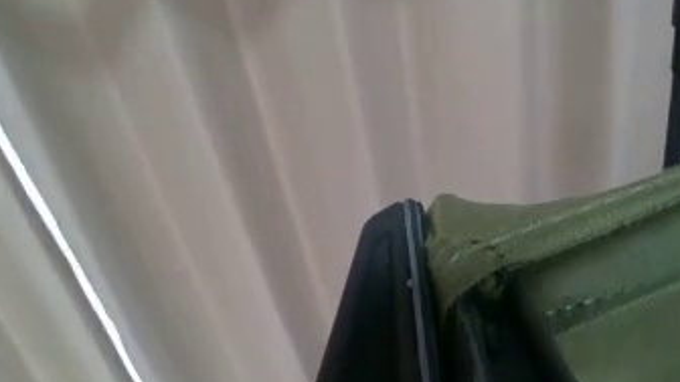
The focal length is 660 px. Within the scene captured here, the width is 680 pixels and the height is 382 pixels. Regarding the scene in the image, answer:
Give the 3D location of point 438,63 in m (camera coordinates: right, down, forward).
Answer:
(0.120, -0.155, 0.822)

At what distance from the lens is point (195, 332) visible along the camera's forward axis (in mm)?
887

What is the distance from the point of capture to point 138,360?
34.07 inches

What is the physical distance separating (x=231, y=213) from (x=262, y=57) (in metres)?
0.195

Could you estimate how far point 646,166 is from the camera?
1010 millimetres

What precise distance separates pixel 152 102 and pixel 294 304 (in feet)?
1.116

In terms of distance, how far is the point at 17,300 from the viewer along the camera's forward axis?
2.602 ft

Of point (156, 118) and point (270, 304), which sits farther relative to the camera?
point (270, 304)

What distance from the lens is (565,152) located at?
94.8cm

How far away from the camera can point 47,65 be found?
67.4cm

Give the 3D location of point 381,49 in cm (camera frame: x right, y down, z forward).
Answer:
(4.8, -16.4, 78.8)

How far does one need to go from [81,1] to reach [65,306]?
36.3cm

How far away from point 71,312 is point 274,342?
0.895 ft

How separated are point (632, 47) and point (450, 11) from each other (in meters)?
0.286

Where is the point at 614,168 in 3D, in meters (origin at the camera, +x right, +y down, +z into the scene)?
(0.418, -0.034, 0.995)

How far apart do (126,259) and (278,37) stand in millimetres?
318

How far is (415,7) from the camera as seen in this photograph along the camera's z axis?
0.779 m

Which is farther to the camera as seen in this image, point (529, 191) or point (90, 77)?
point (529, 191)

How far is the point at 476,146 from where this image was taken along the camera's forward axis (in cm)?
89.6

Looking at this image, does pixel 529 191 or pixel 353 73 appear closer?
pixel 353 73

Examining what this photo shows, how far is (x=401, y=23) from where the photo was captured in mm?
783
